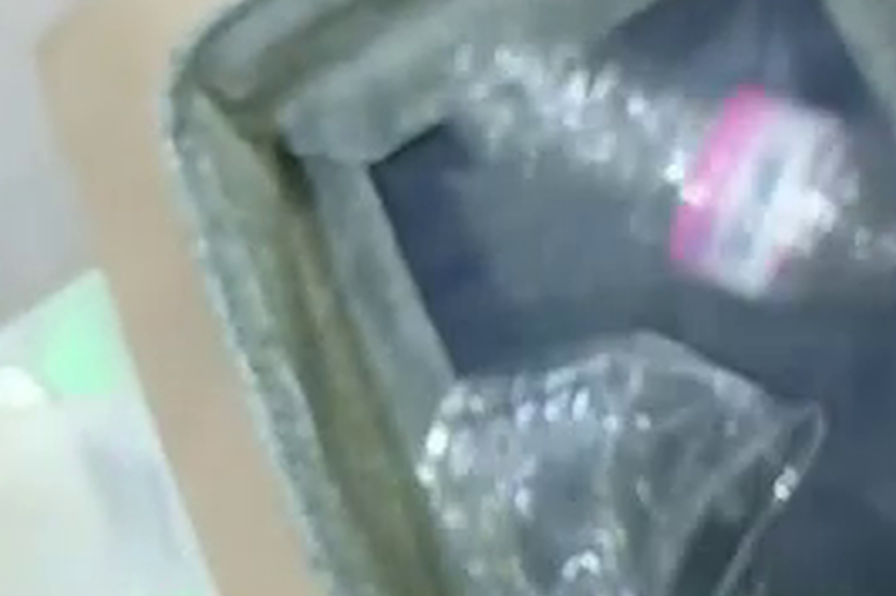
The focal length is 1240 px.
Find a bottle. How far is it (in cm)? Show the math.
Location: (759, 193)
Opposite edges: (704, 279), (774, 93)
Size in the image = √((774 − 704)² + (279 − 93)²) = 199 px
Actual size ≈ 6.2 cm
Depth = focal length × actual size / size in the image = 1240 × 6.2 / 199 = 38.6 cm
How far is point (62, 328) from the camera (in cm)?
66.9
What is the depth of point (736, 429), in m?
0.366
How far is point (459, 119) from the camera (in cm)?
41.0
